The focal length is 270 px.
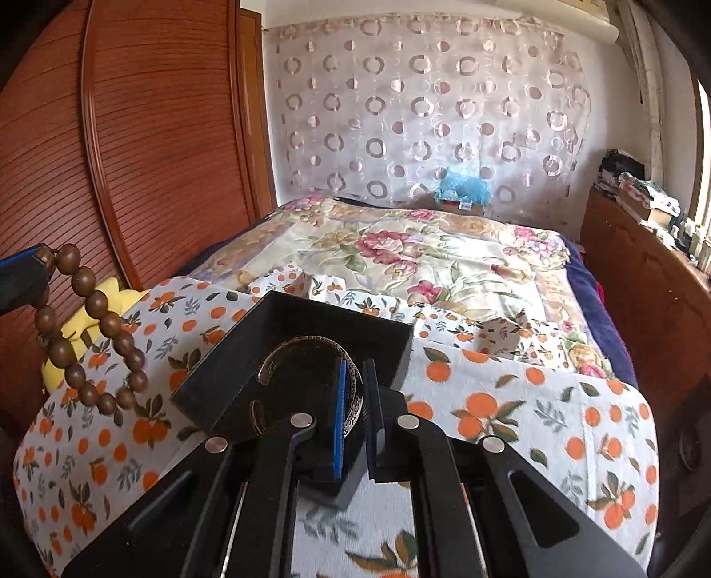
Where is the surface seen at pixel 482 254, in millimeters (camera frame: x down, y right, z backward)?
(-171, 490, -952)

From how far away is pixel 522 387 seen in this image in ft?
0.65

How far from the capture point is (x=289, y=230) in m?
1.11

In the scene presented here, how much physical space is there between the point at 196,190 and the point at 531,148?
1.94m

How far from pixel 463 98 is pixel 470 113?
0.358 feet

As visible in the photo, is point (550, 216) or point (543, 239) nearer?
point (543, 239)

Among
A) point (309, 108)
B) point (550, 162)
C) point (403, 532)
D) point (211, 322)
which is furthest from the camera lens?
point (309, 108)

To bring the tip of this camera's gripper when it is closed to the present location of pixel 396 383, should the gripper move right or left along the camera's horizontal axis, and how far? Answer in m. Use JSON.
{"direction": "right", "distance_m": 0.025}

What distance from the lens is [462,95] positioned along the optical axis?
1318 millimetres

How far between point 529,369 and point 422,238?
92.3 cm

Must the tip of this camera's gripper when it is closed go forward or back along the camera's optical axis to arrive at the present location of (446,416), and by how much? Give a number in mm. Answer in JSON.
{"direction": "forward", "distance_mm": 60}

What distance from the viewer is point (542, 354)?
53.6 cm

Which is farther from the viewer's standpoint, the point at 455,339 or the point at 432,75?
the point at 432,75

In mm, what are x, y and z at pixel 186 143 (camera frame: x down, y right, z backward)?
(-594, -636, -773)

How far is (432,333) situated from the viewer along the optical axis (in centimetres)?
62.6

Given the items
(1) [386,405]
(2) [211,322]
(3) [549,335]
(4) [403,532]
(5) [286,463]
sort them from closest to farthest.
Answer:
(5) [286,463] < (1) [386,405] < (4) [403,532] < (2) [211,322] < (3) [549,335]

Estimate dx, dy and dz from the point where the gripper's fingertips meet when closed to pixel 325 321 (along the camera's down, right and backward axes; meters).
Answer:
(-0.020, -0.024, -0.089)

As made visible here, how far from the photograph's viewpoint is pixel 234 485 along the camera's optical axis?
0.06 metres

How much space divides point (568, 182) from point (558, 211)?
9.42 inches

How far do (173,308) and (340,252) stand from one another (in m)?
0.73

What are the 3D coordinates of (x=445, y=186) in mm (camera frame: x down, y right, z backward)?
(-799, 641, -1731)

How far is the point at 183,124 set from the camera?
72.1 cm

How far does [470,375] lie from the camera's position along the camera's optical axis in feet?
0.71

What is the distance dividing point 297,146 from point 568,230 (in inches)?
85.49

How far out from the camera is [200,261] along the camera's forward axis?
0.88 metres

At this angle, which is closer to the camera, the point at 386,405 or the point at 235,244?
the point at 386,405

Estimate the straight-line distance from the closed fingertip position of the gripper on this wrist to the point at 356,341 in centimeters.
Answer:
8.3
